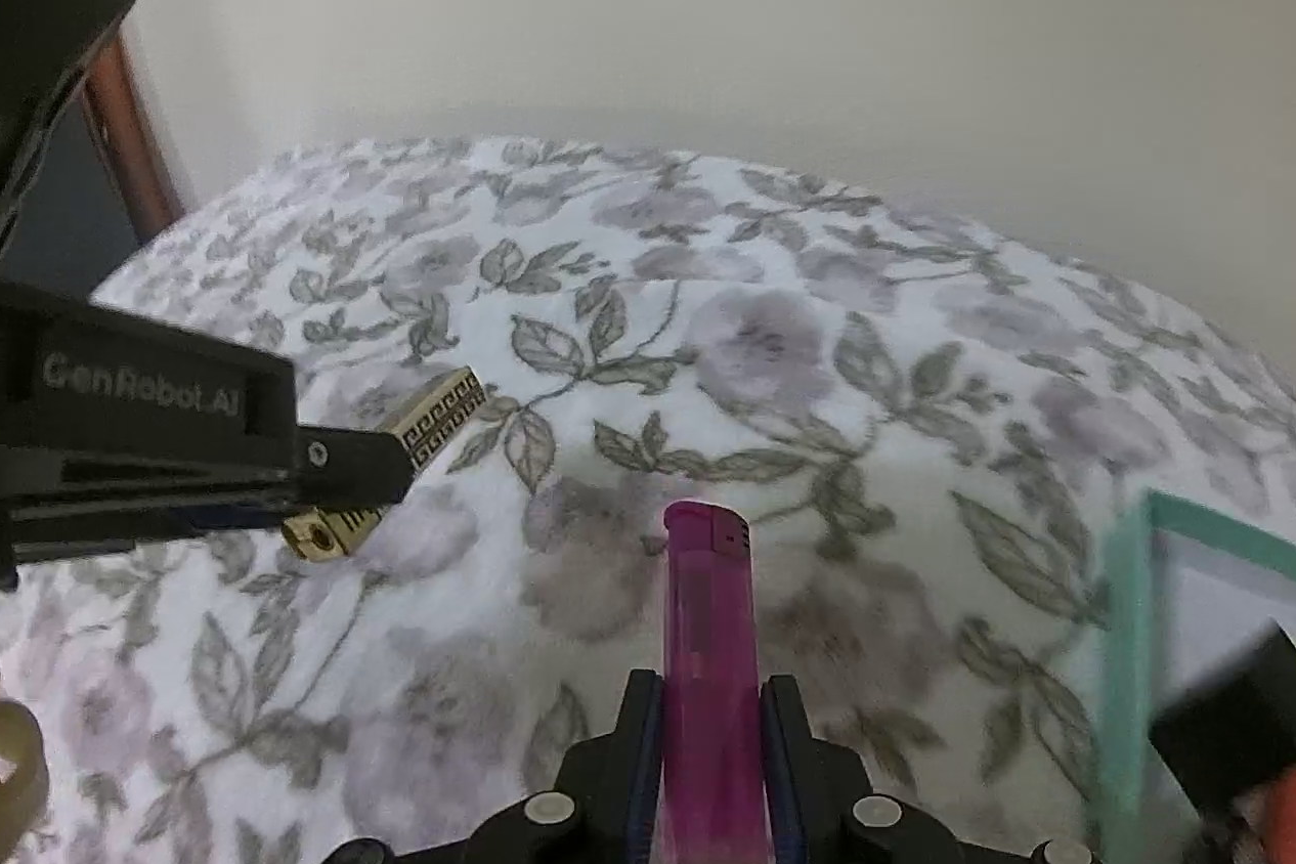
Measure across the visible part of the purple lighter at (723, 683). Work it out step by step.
Actual size ≈ 1.8 cm
Edge pixels: (665, 687), (759, 681)
Size in pixels = √((759 - 665)² + (687 - 681)²) = 94 px
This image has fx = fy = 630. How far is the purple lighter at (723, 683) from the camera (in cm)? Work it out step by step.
Distance = focal length · actual size / size in pixels = 630 · 1.8 / 94 = 12.1 cm
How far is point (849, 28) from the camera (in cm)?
29.8
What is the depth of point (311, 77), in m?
0.50
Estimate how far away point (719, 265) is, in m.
0.30
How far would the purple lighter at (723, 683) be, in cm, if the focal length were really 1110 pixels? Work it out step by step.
Distance = focal length · actual size / size in pixels = 1110 · 1.8 / 94 = 21.3 cm
